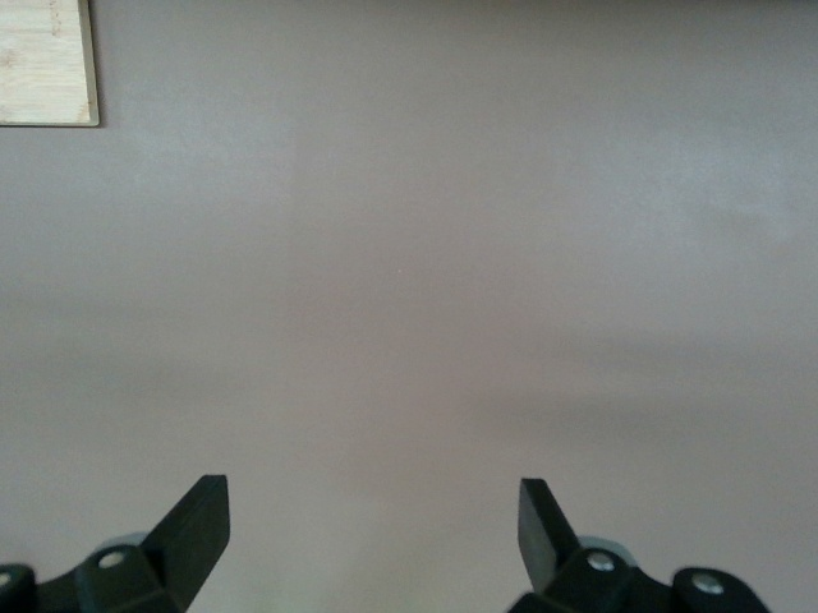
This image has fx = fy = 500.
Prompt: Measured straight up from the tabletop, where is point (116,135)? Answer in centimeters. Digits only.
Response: 0.0

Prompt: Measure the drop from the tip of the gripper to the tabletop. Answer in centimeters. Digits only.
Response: 42.6

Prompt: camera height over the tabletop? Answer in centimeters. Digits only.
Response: 57.5

